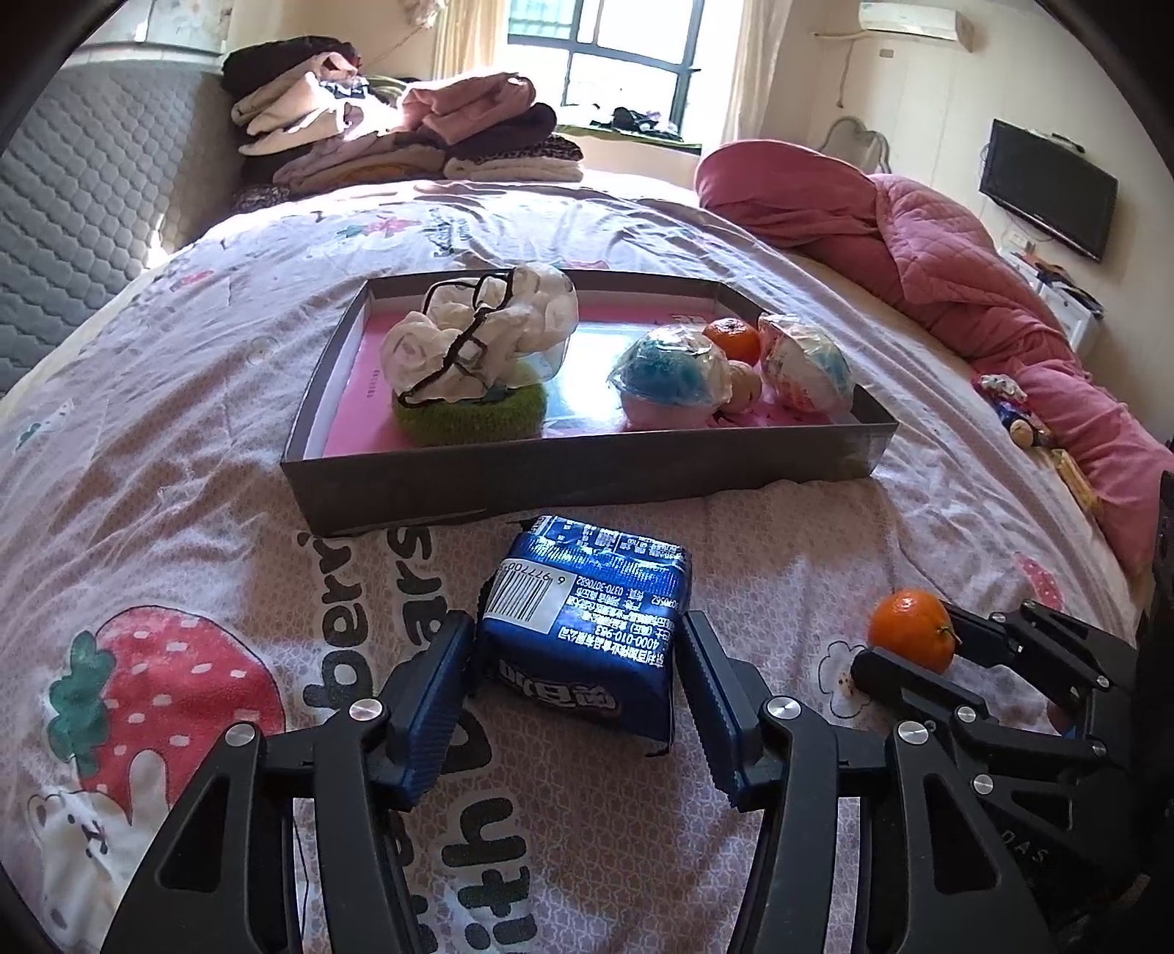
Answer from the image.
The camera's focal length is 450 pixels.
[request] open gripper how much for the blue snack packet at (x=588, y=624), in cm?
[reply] 5.0 cm
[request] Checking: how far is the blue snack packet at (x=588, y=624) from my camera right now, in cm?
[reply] 10.7 cm
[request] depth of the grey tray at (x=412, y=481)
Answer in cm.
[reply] 15.2 cm
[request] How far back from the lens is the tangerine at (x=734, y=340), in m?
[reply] 0.261 m
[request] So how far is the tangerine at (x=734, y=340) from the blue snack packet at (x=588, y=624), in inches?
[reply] 8.8 in
